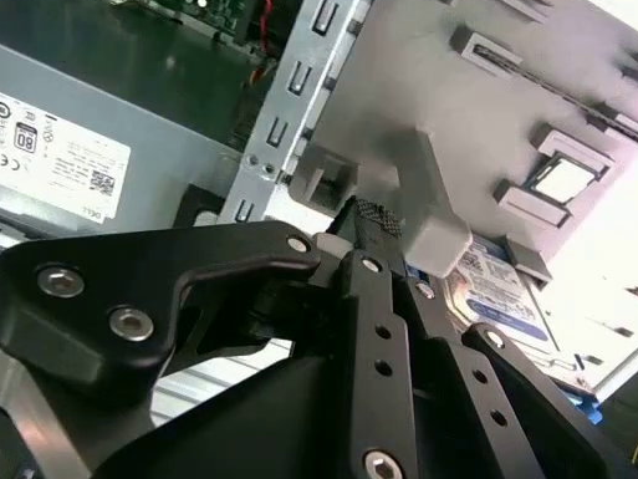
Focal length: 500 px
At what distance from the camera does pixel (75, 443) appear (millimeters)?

It's 64 mm away.

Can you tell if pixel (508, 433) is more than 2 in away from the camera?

yes

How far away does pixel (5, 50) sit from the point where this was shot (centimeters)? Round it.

That's 19 cm.

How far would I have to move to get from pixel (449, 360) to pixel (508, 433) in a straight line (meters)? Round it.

They're about 0.02 m apart.

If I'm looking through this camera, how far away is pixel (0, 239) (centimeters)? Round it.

About 23 cm.

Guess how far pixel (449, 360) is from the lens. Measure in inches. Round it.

The depth is 4 in.

